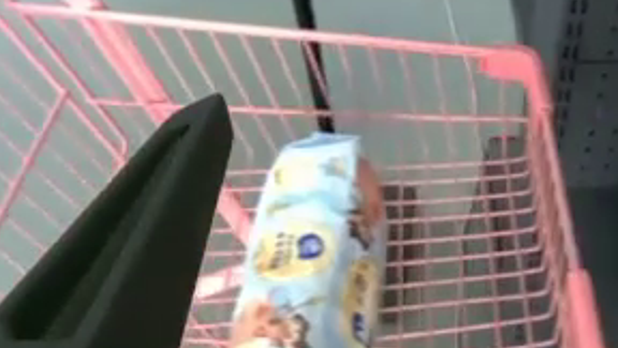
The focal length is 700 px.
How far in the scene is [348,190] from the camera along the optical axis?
53.7 centimetres

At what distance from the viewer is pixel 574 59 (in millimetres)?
601

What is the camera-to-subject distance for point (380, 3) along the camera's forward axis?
1.86 m

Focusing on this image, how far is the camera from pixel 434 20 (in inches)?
70.68

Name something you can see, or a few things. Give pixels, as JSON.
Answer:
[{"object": "cart", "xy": [262, 33]}]
